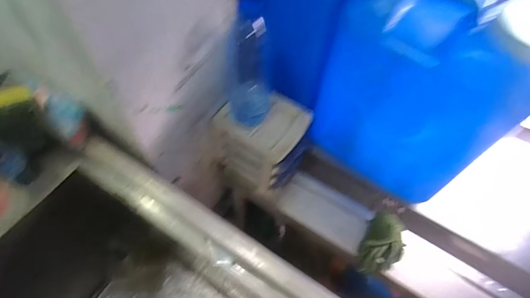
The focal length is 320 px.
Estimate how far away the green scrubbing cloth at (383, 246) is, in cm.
65.1
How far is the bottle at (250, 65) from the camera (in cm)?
57.0
